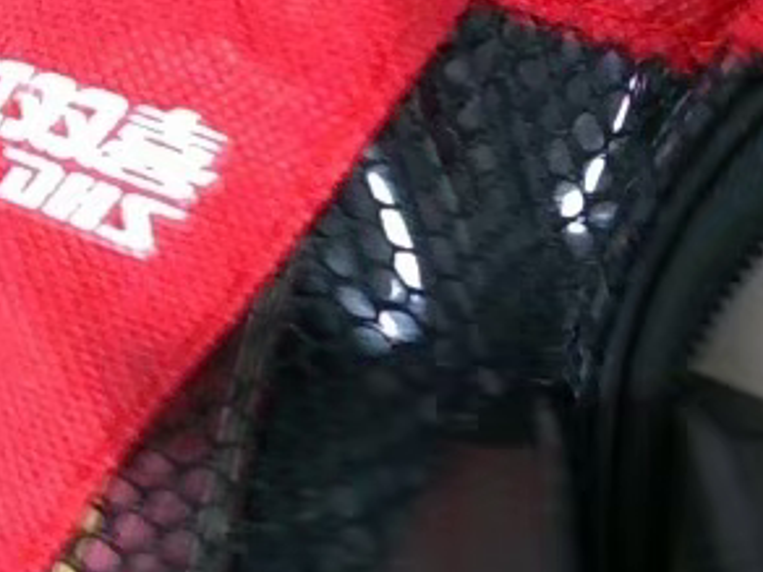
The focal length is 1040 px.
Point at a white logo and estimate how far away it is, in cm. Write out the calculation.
Position in the image: (105, 165)
Endpoints: (35, 211), (88, 86)
Apparent size = √((88 − 35)² + (211 − 86)²) = 136 px
True size ≈ 1.4 cm
Depth = focal length × true size ÷ apparent size = 1040 × 1.4 ÷ 136 = 10.7 cm
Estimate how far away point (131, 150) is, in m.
0.103
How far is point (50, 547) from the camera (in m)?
0.103
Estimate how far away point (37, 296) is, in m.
0.104
